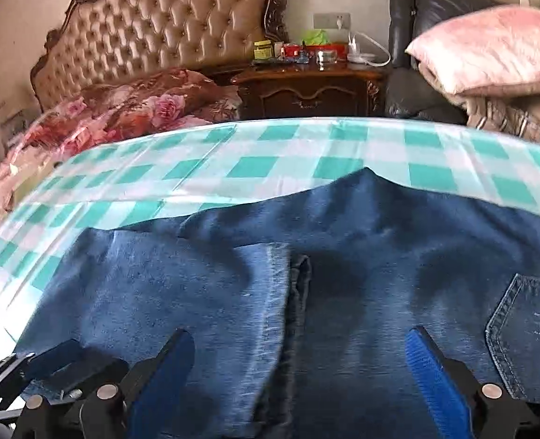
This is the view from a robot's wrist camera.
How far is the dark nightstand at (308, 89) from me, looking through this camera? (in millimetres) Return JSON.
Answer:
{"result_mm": 1001}
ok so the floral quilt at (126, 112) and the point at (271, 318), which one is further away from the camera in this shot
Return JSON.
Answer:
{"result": "floral quilt"}
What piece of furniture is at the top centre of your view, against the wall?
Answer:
A dark wooden nightstand
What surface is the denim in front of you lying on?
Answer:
A green-and-white checked bedsheet
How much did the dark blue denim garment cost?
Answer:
I can't tell its price from the photo.
